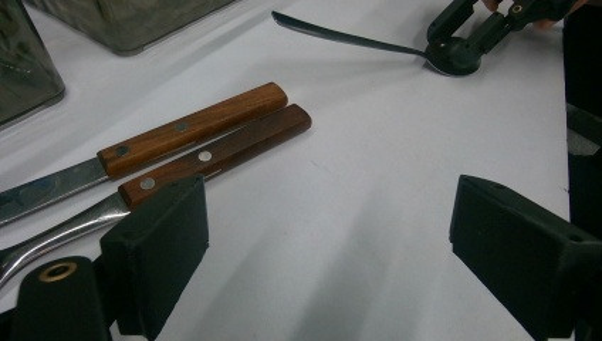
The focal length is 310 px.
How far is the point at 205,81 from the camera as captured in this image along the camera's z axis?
0.608 ft

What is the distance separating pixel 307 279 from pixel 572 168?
33.0cm

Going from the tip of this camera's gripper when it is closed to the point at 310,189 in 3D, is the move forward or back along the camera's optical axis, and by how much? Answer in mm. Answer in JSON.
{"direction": "forward", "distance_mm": 39}

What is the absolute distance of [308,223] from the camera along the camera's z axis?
0.462 feet

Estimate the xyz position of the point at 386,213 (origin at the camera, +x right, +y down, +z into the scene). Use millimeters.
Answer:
(42, 21, 152)

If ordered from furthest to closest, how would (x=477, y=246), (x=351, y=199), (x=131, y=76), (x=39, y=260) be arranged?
(x=131, y=76)
(x=351, y=199)
(x=39, y=260)
(x=477, y=246)

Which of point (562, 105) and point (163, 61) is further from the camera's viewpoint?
point (562, 105)

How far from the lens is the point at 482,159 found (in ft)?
0.612

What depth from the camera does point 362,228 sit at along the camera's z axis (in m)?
0.144

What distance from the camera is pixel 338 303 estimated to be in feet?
0.401

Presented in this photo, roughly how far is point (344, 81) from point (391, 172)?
76mm

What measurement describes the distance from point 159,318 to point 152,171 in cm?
8.0

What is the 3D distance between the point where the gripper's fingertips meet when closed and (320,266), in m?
0.037

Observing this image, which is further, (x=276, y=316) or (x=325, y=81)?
(x=325, y=81)

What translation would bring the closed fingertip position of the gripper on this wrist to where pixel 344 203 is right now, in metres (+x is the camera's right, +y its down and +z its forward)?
(0.011, 0.009, 0.037)

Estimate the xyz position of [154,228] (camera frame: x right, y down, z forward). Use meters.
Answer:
(-0.031, 0.012, 0.065)

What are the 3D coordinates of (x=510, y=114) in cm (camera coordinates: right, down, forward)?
(15.0, -4.0, 22.0)

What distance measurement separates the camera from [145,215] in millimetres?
69

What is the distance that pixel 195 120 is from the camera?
0.153m

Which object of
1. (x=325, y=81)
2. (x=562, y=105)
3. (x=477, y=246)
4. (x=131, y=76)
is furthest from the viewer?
(x=562, y=105)

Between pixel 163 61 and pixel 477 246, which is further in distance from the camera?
pixel 163 61

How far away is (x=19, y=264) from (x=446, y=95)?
0.249 metres

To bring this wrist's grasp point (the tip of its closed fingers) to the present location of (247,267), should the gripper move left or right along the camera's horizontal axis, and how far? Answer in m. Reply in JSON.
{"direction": "left", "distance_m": 0.031}

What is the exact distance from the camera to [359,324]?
119 mm

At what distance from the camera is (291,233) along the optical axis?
13.7cm

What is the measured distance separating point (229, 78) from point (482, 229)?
161mm
